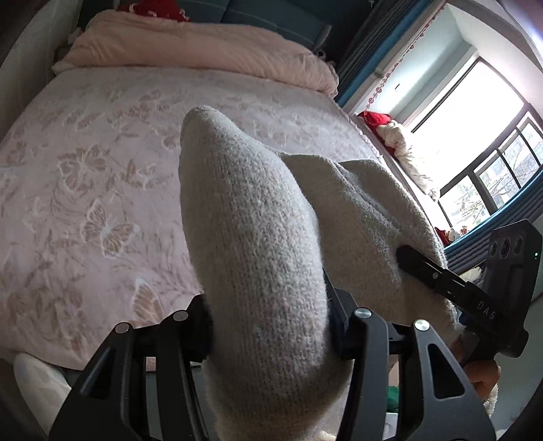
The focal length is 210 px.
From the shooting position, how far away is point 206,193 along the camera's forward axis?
9.1 centimetres

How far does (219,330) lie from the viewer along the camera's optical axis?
0.237ft

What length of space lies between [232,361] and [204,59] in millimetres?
1074

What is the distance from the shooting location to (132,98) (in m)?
0.443

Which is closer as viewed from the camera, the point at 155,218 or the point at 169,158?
the point at 155,218

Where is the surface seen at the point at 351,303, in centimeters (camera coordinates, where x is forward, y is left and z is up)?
(8.4, -3.6, -3.7)

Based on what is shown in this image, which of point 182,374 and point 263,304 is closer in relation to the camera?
point 182,374

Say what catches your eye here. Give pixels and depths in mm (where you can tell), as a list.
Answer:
- cream knitted garment [257, 244]: 80 mm
- bed [85, 189]
- peach duvet [203, 51]: 686 mm
- window [475, 142]

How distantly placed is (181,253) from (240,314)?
0.850 ft

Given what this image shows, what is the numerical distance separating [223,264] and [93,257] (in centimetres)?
29.1

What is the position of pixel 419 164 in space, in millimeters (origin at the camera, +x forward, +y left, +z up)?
(1594, -1438, 547)

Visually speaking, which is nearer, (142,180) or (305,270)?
(305,270)

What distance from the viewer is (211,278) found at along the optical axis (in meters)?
0.080

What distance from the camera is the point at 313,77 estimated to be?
1220 millimetres

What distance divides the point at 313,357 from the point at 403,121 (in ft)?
9.366

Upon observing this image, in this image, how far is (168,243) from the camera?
296mm

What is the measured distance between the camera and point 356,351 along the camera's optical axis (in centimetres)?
6.4

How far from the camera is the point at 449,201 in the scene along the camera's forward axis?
180.0 centimetres
